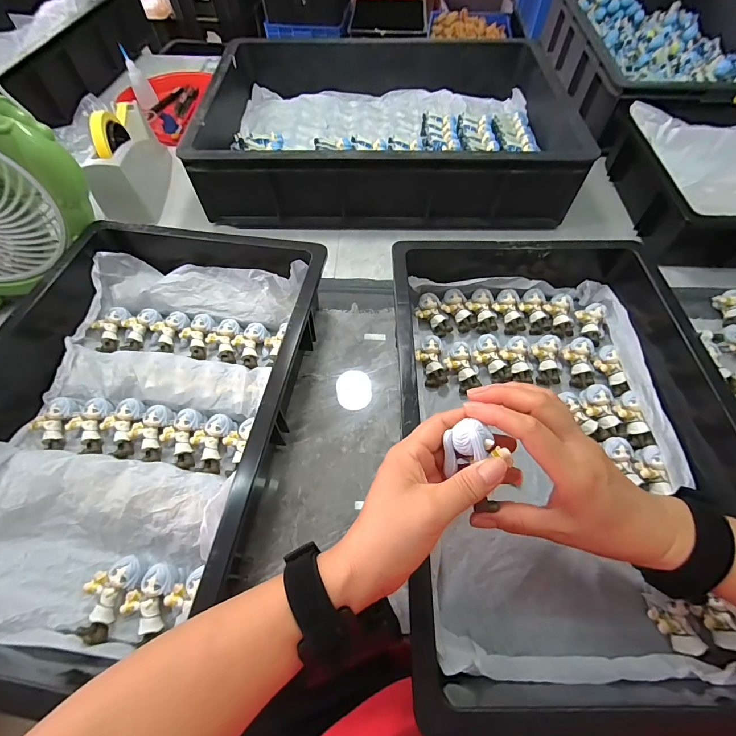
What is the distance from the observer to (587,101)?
68.4 cm

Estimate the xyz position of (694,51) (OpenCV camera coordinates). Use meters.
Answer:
(0.657, -0.638, 0.718)

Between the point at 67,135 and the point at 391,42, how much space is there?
622 millimetres

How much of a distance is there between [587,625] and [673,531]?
5.47 inches

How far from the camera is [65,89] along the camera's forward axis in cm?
70.3

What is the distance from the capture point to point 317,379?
0.44 m

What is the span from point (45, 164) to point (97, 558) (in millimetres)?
408

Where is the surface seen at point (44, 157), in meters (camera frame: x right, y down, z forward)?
(-0.344, -0.224, 0.386)

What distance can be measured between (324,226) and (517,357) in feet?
1.18

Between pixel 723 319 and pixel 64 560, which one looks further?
pixel 723 319

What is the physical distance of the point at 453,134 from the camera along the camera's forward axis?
0.63m

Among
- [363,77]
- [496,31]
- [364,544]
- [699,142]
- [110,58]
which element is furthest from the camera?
[496,31]

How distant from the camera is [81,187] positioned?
42.9cm

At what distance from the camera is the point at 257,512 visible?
362mm

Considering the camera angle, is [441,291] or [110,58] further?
[110,58]

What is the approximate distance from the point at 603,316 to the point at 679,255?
0.18m

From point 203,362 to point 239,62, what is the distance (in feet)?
2.04

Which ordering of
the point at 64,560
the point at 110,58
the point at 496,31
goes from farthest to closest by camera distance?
the point at 496,31 → the point at 110,58 → the point at 64,560

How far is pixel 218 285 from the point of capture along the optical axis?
0.46 metres

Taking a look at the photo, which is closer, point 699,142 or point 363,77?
point 699,142

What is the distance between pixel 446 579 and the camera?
1.084 feet

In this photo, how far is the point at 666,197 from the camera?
490 mm

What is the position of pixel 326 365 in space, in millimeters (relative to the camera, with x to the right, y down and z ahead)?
(-52, -4, 455)
